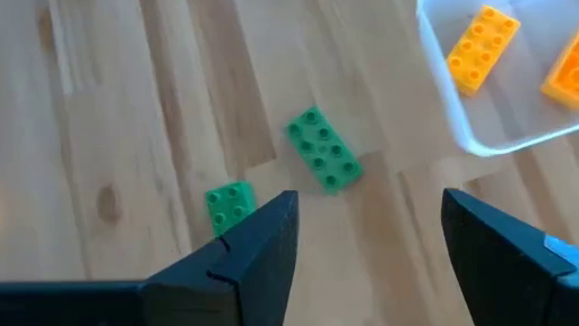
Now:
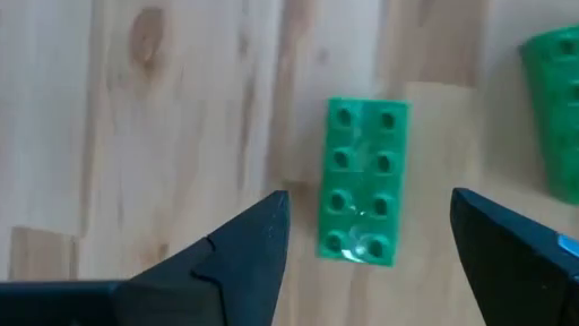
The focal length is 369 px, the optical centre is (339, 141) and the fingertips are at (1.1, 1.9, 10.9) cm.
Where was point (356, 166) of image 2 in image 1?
[226, 219]
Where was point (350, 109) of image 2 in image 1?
[214, 193]
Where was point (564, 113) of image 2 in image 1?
[306, 156]
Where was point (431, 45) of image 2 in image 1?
[249, 147]
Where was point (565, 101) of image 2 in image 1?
[304, 150]
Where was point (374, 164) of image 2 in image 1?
[233, 215]
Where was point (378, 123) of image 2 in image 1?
[228, 195]
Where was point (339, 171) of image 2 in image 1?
[220, 224]
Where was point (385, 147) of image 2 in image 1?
[235, 204]
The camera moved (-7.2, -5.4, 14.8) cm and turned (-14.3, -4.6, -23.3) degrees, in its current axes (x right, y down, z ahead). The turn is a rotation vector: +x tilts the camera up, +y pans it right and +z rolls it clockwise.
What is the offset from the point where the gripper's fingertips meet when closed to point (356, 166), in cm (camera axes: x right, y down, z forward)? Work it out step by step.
In image 1: (226, 219)
Lens distortion: small
With the camera's turn undone = (226, 219) rotated by (14.3, 4.6, 23.3) degrees = (255, 84)
Parallax in x = 255 - 356 = -101 px
Pixels from centre = 255 - 339 = -84 px
Depth = (focal length * move right - pixels from centre * move ahead) / parallax = (369 * (-7.2) - (-84) * 14.8) / (-101) = (-2656.8 - (-1243.2)) / (-101) = -1413.6 / (-101) = 14.0 cm
Right of the camera = (x - centre x) * depth / focal length = (356 - 339) * 14.0 / 369 = 0.6 cm
Down from the camera = (y - centre y) * depth / focal length = (166 - 141) * 14.0 / 369 = 0.9 cm
From the fingertips = (right, down, depth) - fingertips = (0.6, 0.9, 14.0) - (1.1, 1.9, 10.9) = (-0.5, -1.0, 3.1) cm
If I closed now, would that point be between the fingertips? no
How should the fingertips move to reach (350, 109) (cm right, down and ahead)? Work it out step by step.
In image 1: (214, 193)
Lens distortion: small
With the camera's turn undone = (214, 193) rotated by (14.3, 4.6, 23.3) degrees = (253, 55)
Parallax in x = 253 - 350 = -97 px
Pixels from centre = 253 - 339 = -86 px
Depth = (focal length * move right - pixels from centre * move ahead) / parallax = (369 * (-7.2) - (-86) * 14.8) / (-97) = (-2656.8 - (-1272.8)) / (-97) = -1384 / (-97) = 14.3 cm
Right of the camera = (x - centre x) * depth / focal length = (350 - 339) * 14.3 / 369 = 0.4 cm
Down from the camera = (y - centre y) * depth / focal length = (109 - 141) * 14.3 / 369 = -1.2 cm
From the fingertips = (right, down, depth) - fingertips = (0.4, -1.2, 14.3) - (1.1, 1.9, 10.9) = (-0.7, -3.1, 3.4) cm
If I closed now, would that point be between the fingertips? no
